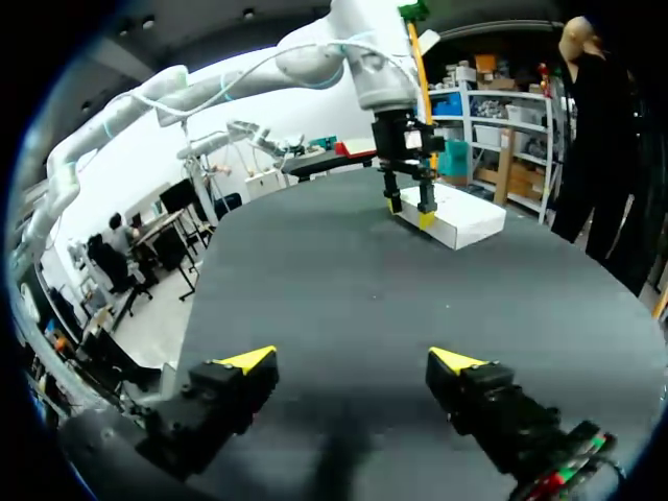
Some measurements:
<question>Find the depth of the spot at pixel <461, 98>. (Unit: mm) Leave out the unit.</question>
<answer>1739</answer>
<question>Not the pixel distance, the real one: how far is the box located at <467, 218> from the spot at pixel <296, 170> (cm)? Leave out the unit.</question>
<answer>130.1</answer>
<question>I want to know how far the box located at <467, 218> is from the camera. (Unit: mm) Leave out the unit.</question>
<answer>308</answer>
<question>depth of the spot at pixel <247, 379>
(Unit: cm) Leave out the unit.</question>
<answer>7.2</answer>
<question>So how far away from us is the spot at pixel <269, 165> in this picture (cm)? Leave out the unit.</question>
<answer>281.0</answer>
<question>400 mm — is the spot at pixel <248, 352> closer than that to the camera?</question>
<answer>yes</answer>
